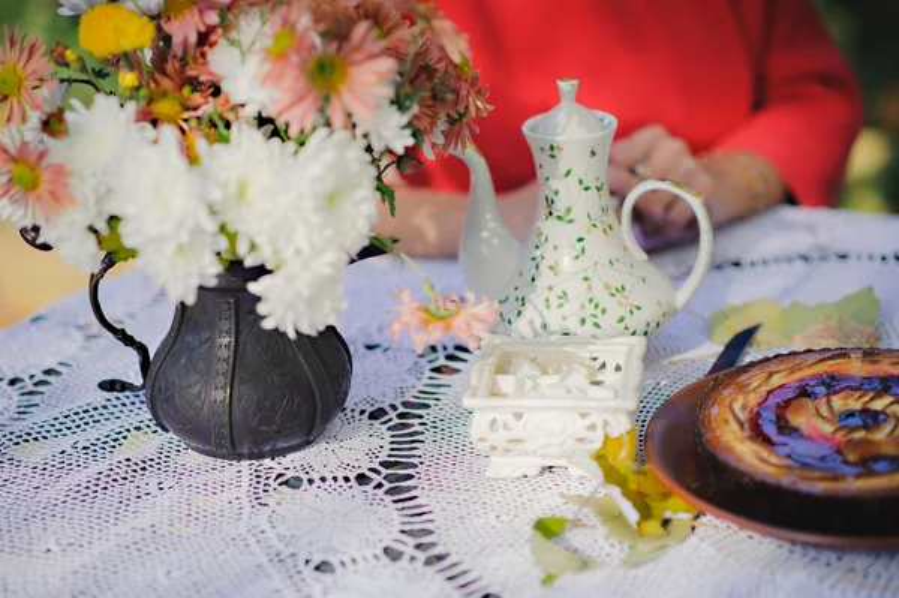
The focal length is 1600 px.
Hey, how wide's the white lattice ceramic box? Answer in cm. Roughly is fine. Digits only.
15
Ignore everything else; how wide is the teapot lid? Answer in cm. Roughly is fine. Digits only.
6
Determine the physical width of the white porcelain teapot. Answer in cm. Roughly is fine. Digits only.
21
